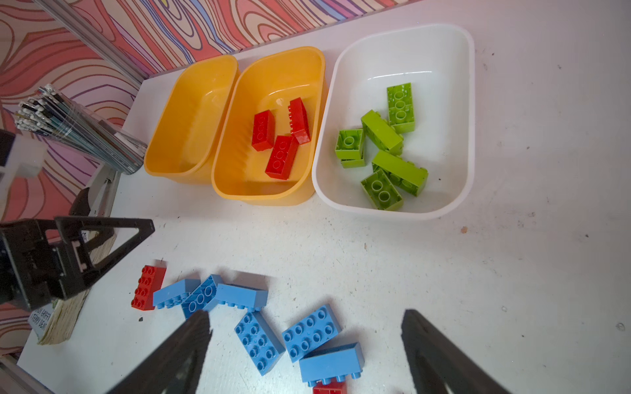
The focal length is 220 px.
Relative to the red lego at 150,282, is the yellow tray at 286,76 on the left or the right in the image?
right
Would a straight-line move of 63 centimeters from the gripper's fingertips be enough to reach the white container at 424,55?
Yes
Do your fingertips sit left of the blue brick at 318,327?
Yes
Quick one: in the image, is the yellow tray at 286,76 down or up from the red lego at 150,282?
up
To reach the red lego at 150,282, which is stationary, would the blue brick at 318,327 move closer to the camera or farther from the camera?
farther
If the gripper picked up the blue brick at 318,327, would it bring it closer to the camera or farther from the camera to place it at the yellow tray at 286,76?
farther
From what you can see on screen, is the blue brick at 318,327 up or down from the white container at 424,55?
down
